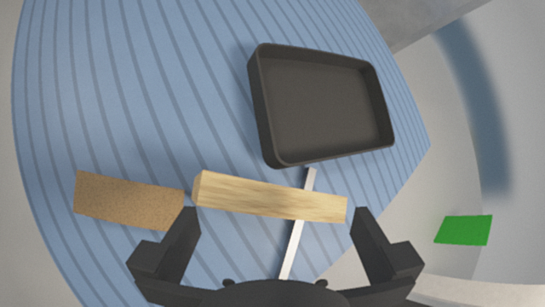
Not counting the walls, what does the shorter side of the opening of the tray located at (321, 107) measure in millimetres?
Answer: 169 mm.
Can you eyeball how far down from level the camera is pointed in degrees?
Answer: 64 degrees.
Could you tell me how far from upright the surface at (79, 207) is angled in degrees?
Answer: 90 degrees.
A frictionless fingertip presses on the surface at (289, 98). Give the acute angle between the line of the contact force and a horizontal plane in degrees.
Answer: 90 degrees.
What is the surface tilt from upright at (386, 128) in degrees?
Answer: 0 degrees.
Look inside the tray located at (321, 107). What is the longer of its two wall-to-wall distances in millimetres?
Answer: 253 mm.
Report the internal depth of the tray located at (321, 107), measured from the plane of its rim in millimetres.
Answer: 35 mm.
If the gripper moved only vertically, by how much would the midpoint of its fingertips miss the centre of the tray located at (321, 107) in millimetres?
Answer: 223 mm.
